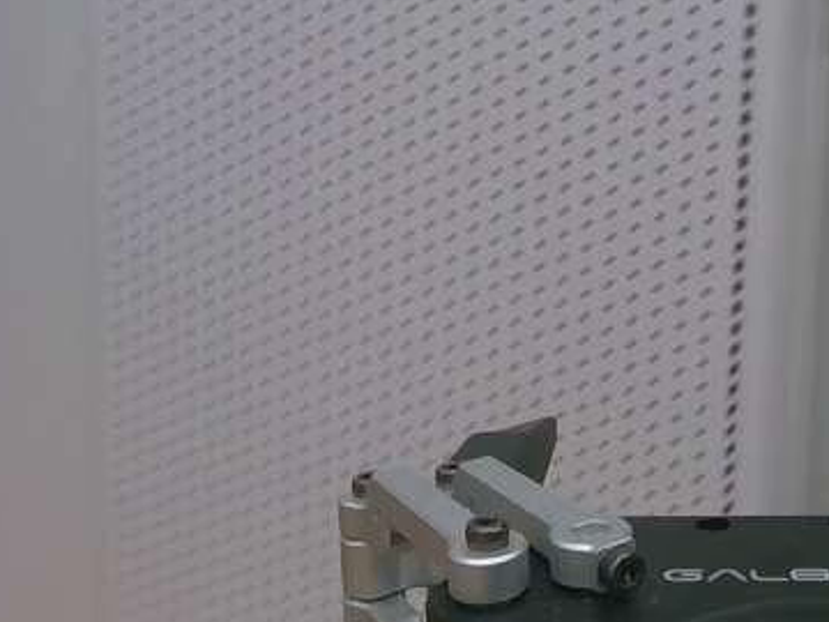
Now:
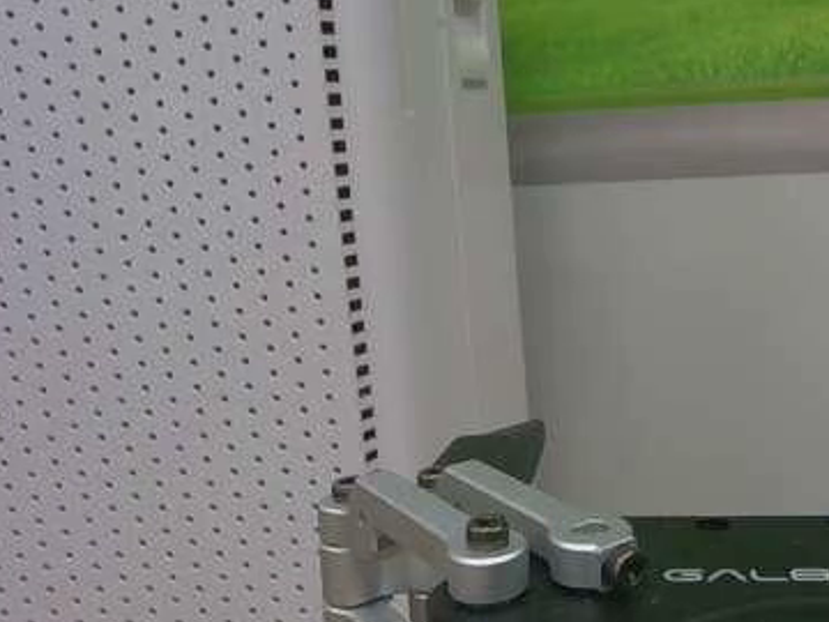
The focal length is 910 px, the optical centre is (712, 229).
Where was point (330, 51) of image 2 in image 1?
out of view
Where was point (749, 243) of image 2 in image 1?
out of view
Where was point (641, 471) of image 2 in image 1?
out of view
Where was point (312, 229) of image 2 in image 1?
out of view
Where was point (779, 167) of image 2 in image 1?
out of view
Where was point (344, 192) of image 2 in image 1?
out of view
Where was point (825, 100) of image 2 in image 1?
out of view
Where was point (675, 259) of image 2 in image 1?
out of view
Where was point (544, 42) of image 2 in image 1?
out of view
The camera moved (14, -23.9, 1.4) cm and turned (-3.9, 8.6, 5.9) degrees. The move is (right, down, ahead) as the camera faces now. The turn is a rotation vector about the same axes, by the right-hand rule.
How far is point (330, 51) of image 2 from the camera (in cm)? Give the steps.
In image 1: out of view, so can't triangulate
Estimated depth ≈ 54.1 cm
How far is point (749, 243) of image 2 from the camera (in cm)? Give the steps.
In image 1: out of view, so can't triangulate
Estimated depth ≈ 106.8 cm
